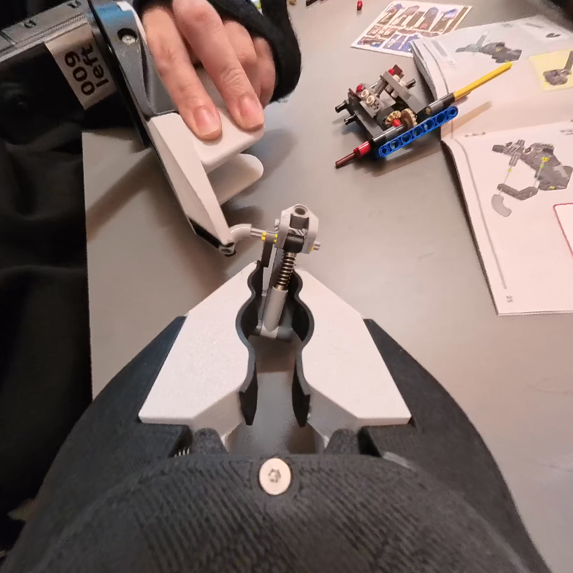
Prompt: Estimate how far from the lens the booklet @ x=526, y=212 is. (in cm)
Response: About 16.8 cm.

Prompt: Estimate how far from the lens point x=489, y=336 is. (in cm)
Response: About 14.6 cm.

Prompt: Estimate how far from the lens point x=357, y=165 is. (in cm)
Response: About 20.8 cm.

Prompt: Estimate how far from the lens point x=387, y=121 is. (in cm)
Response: About 20.5 cm.

